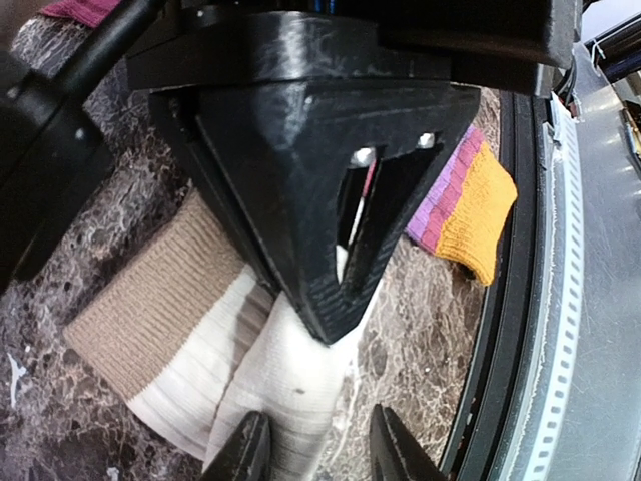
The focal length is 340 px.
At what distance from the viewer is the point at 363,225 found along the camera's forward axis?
9.0 centimetres

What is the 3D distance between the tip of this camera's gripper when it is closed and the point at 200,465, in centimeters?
4.8

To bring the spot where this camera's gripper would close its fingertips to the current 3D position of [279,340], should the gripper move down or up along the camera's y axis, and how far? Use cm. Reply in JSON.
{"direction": "up", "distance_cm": 2.5}

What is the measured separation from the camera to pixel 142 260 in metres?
0.082

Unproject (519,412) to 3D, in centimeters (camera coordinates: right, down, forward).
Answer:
(12.3, 10.1, 16.2)

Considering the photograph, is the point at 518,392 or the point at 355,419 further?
the point at 518,392

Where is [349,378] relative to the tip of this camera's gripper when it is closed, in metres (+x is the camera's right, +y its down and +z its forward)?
(0.012, 0.001, 0.035)

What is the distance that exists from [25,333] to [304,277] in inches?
3.71

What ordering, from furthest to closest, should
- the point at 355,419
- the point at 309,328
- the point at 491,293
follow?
the point at 491,293 > the point at 355,419 > the point at 309,328

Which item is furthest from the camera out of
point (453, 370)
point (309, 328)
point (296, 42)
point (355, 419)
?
point (453, 370)

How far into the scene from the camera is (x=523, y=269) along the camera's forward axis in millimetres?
185

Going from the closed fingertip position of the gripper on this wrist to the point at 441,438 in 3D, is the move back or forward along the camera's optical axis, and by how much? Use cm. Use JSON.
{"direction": "forward", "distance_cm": 4.8}

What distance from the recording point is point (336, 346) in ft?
0.321

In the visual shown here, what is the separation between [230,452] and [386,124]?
0.073 metres

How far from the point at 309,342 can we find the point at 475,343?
0.355 feet

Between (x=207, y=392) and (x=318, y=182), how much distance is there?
0.076 meters

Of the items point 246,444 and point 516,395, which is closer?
point 246,444

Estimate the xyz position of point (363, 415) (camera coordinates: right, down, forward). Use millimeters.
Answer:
(20, 69, 125)

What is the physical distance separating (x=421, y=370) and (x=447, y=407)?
0.091 ft

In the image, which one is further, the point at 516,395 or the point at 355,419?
the point at 516,395

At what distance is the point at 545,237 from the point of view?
0.655ft

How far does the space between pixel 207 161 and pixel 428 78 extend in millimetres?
46

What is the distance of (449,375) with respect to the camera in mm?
146

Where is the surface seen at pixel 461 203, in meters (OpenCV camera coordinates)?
(0.072, -0.018, 0.156)

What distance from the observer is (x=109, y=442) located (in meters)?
0.086

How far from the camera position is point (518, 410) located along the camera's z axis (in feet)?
0.531

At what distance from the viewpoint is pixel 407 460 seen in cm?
6.0
